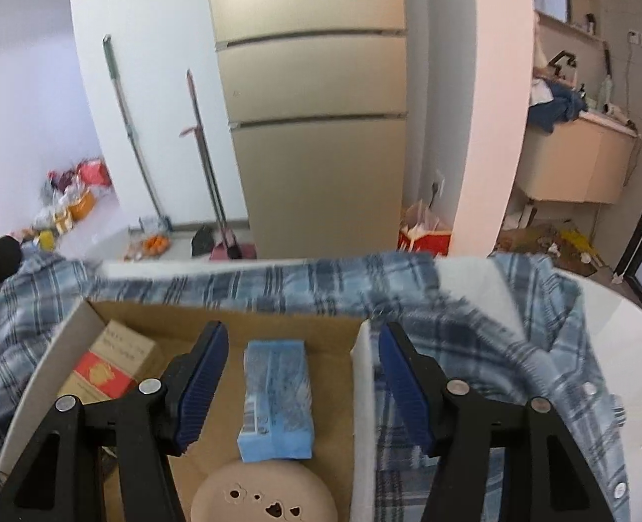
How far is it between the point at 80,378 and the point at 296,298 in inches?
7.71

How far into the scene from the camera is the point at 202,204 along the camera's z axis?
1560 millimetres

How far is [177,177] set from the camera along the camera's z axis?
1.442m

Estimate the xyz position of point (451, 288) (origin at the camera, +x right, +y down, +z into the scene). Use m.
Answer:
(0.124, 0.026, 0.272)

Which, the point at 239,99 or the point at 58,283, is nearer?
the point at 58,283

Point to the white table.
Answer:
(641, 314)

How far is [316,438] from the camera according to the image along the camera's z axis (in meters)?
0.173

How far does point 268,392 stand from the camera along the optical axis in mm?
171

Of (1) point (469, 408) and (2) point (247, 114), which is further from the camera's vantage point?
(2) point (247, 114)

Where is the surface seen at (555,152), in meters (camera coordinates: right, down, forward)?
(0.926, -0.401, 0.880)

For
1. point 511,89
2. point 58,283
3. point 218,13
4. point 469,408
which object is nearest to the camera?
point 469,408

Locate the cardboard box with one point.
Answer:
(222, 314)

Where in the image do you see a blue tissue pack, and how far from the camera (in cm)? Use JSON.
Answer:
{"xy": [277, 403], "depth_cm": 16.6}

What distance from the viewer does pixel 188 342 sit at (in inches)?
8.82

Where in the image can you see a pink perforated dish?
(264, 518)

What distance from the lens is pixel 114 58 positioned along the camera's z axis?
0.977 meters

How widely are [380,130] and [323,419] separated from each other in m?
0.808

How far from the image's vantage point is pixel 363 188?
938mm

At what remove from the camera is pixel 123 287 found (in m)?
0.272

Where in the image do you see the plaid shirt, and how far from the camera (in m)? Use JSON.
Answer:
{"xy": [476, 324], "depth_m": 0.194}

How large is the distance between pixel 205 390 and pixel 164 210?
5.732ft

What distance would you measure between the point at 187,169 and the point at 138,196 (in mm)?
387
